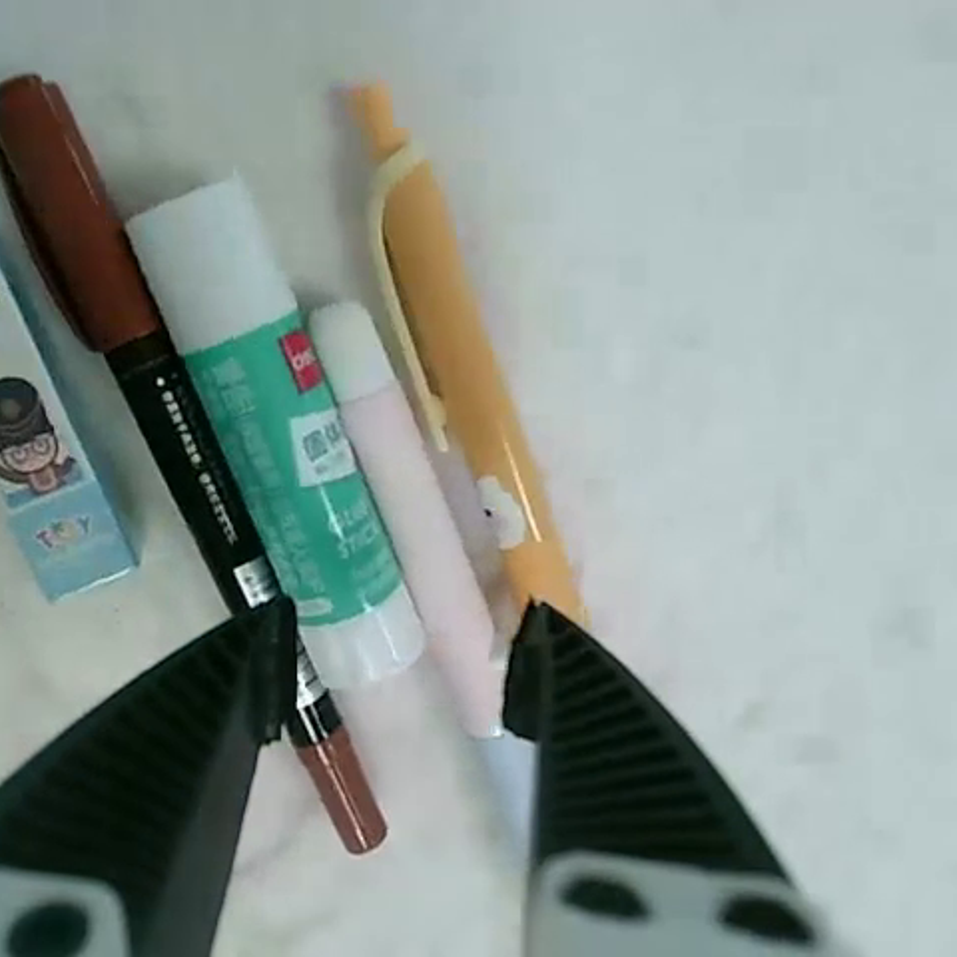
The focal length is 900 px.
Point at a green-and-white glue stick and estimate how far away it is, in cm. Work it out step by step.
Pixel: (270, 429)
Opposite edges: (181, 195), (386, 676)
Span in pixels = sqrt((386 - 181)^2 + (676 - 195)^2) = 523 px
Real span ≈ 8.7 cm
Depth = focal length * real span / span in pixels = 900 * 8.7 / 523 = 15.0 cm
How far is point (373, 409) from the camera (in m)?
0.156
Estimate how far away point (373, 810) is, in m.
0.172
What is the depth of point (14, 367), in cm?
13.9
